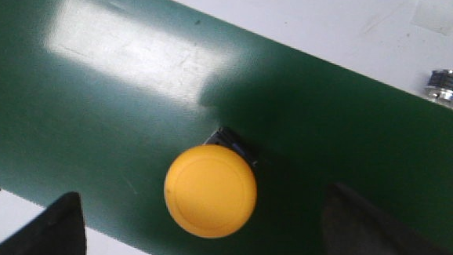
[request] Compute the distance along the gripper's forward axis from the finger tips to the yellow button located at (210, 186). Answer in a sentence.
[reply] Measured along the approach axis, the fingertips are short of the yellow button located at (210, 186) by 0.9 in.
